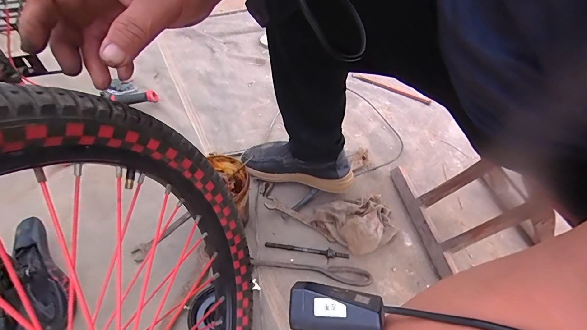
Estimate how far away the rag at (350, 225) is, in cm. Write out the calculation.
Edges: (317, 227), (396, 227)
True size ≈ 16.5 cm
Size in the image = 396 − 317 = 79 px
Focal length ≈ 300 px
Depth = focal length × true size ÷ size in the image = 300 × 16.5 ÷ 79 = 62.7 cm
